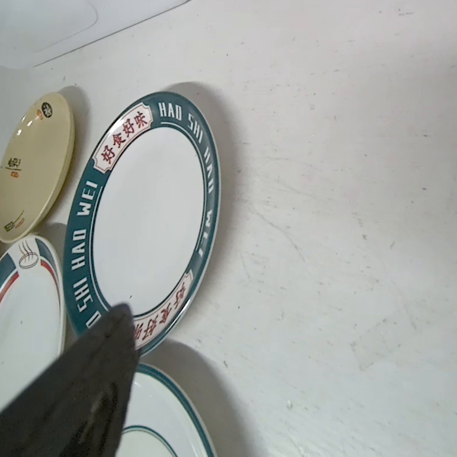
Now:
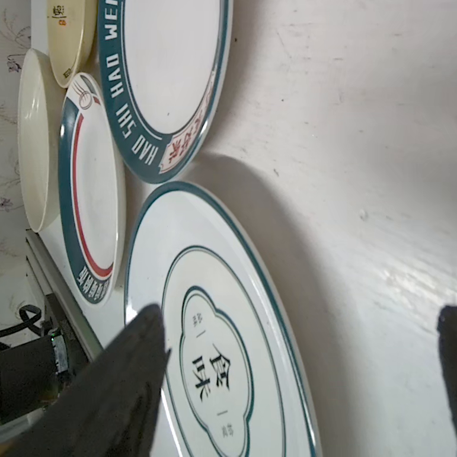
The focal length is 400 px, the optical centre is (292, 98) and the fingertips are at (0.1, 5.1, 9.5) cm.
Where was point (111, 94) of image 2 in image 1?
[71, 266]
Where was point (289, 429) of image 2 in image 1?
out of view
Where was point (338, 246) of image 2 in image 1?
[268, 430]
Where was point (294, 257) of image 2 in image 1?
[232, 439]
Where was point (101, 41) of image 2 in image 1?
[71, 215]
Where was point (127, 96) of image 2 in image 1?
[87, 270]
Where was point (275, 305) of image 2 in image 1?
out of view
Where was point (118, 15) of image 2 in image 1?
[95, 197]
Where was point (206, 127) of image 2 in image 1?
[179, 318]
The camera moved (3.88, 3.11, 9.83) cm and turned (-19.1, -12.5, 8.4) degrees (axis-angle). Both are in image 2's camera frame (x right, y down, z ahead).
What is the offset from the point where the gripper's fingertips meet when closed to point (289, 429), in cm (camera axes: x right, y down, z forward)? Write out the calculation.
Match in image 1: out of view, so can't triangulate
Depth by eye ≈ 15.5 cm
Right of the camera ≈ -0.2 cm
Down from the camera ≈ 12.0 cm
Offset = (right, down, depth) - fingertips = (-0.2, 12.0, 15.5) - (0.1, 5.1, 9.5) = (-0.3, 6.9, 6.0) cm
If I closed now, would that point be between the fingertips? no
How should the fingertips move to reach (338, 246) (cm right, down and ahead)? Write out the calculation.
Match in image 1: (268, 430)
Lens distortion: small, but non-square pixels can throw off triangulation
Depth by eye ≈ 14.6 cm
Right of the camera ≈ 1.6 cm
Down from the camera ≈ 5.0 cm
Offset = (right, down, depth) - fingertips = (1.6, 5.0, 14.6) - (0.1, 5.1, 9.5) = (1.5, -0.1, 5.1) cm
If I closed now, would that point be between the fingertips? no
